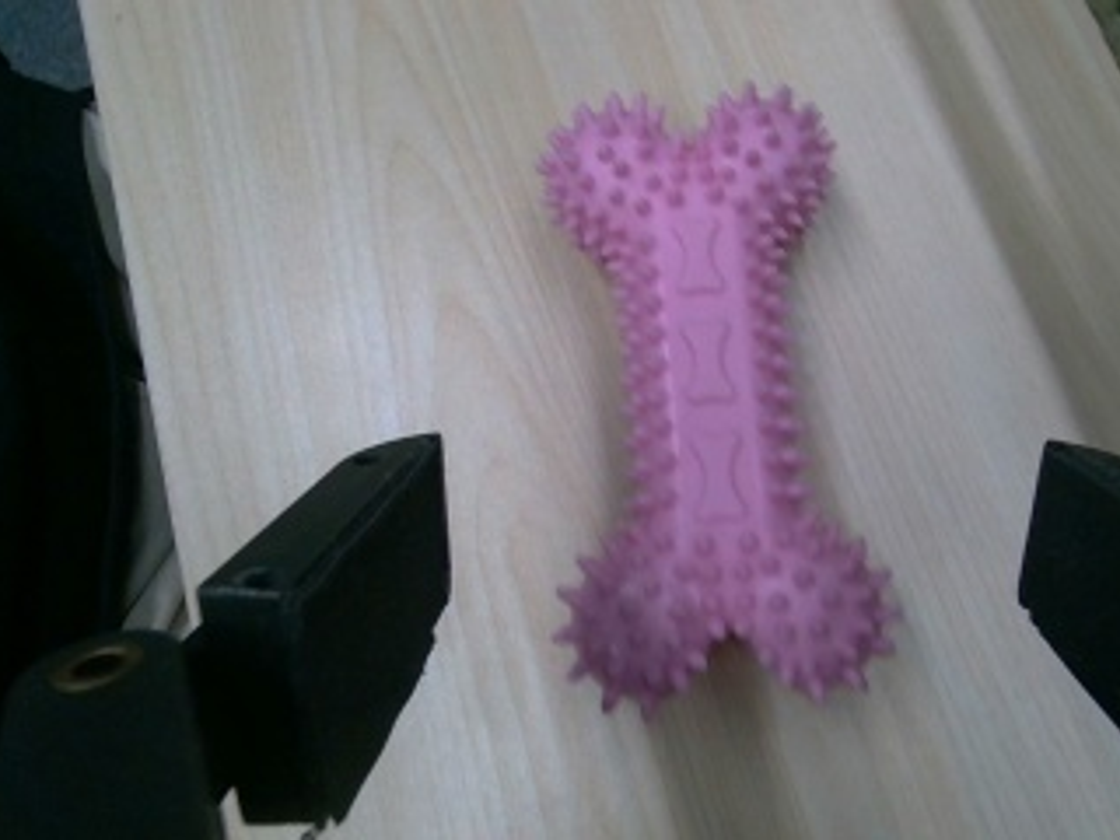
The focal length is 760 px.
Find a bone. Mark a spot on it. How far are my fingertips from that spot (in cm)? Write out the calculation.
Where the fingertips would meet: pixel (720, 463), depth ~ 11.2 cm
Bone: pixel (708, 376), depth ~ 13.6 cm
Ahead = object depth - fingertip depth = 13.6 - 11.2 = 2.4 cm
Right of the fingertips ~ 0.0 cm
Down from the fingertips ~ -1.4 cm
Straight-line distance = sqrt(ahead**2 + right**2 + down**2) = sqrt(2.4**2 + 0.0**2 + (-1.4)**2) = 2.8 cm
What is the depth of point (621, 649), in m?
0.127
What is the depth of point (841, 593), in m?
0.126
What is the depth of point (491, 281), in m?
0.171
